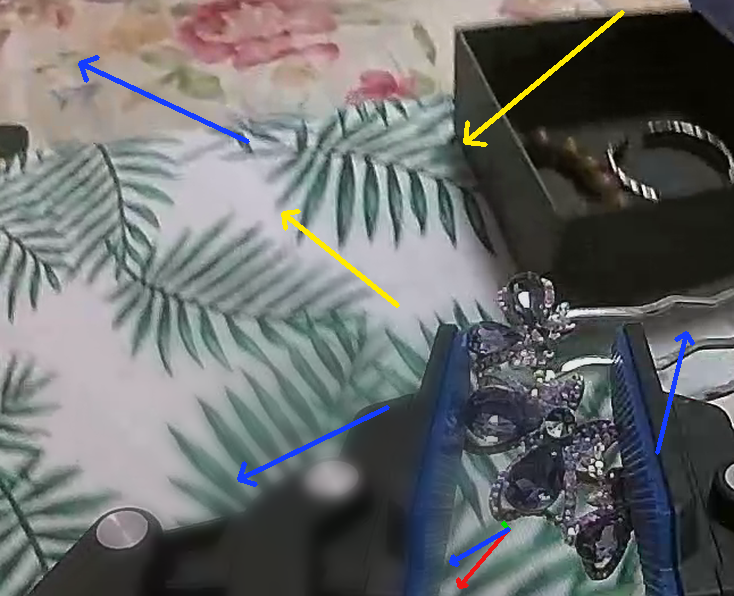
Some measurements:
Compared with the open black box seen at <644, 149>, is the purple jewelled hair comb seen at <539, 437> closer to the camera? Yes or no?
yes
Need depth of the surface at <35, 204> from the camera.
12.7 inches
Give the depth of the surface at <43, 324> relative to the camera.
10.7 inches
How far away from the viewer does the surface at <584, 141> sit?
12.5 inches
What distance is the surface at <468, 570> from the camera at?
7.8 inches
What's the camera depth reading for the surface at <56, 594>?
2.7 inches
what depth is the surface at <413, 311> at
10.4 inches
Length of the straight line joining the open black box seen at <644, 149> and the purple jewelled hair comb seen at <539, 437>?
9.4 inches
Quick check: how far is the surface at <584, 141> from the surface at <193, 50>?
32.7 inches
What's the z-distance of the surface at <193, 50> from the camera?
39.3 inches
